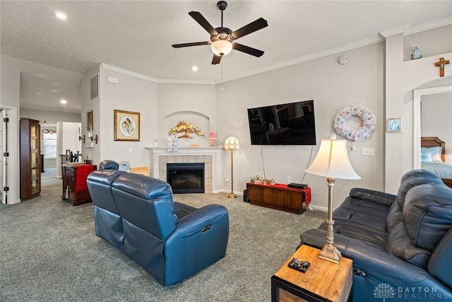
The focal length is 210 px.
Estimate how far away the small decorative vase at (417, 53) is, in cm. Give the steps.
Endpoints: (416, 46), (416, 59)
Actual size ≈ 19.6 cm
Apparent size = 59 - 46 = 13 px
Distance from the camera = focal length * actual size / apparent size = 210 * 19.6 / 13 = 316.6 cm
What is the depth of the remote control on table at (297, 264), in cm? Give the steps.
Endpoints: (289, 261), (308, 268)
Actual size ≈ 11.5 cm
Apparent size = sqrt((308 - 289)^2 + (268 - 261)^2) = 20 px
Distance from the camera = focal length * actual size / apparent size = 210 * 11.5 / 20 = 120.8 cm
